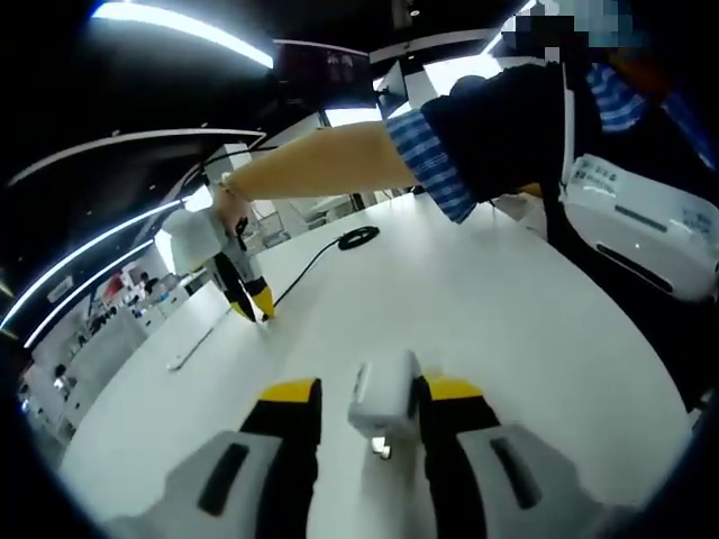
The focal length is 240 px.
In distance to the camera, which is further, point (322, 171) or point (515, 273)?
point (322, 171)

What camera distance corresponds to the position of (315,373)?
19.7 cm

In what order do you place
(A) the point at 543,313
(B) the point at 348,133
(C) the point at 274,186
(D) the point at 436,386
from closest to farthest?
(D) the point at 436,386 < (A) the point at 543,313 < (B) the point at 348,133 < (C) the point at 274,186

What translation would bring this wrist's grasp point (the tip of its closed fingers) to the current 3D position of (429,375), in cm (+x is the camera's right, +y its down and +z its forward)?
(4.7, 2.4, 2.5)

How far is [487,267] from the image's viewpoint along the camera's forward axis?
23.4 centimetres

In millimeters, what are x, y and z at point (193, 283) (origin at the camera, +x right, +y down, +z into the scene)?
(-2143, 186, 2397)

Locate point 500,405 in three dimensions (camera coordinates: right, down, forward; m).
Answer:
(0.079, 0.080, 0.105)

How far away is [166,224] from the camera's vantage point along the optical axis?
0.199m

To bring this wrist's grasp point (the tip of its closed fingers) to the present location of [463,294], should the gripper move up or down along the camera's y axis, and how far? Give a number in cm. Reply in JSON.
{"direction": "up", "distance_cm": 2.5}

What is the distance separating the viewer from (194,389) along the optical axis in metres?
0.232

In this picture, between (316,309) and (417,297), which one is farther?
(316,309)

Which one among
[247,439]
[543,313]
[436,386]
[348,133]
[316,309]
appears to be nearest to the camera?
[247,439]

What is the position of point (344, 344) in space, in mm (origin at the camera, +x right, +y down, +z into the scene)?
(-20, 73, 222)

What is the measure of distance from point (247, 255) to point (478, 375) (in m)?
0.301

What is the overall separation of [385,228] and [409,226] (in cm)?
7.3

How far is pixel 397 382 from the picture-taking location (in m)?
0.115

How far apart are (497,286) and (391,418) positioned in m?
0.162

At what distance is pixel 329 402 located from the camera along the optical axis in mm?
161

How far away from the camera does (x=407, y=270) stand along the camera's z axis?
30.8 centimetres

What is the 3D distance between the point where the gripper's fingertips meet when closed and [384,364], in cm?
1.5

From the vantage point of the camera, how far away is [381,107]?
1692 mm

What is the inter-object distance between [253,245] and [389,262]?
143.33 inches

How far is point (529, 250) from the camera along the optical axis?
0.223 meters

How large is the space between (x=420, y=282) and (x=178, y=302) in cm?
254.8

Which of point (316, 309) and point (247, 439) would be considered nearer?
point (247, 439)

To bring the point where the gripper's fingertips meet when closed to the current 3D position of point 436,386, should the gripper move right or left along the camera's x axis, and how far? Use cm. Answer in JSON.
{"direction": "right", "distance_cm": 3.4}

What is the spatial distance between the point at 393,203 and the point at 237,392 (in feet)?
2.299
